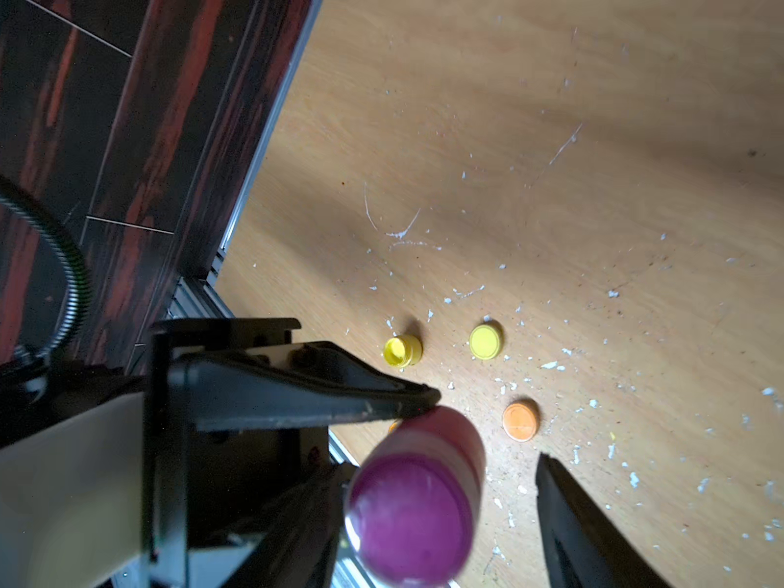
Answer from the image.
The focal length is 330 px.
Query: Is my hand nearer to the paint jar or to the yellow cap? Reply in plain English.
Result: The closer one is the paint jar.
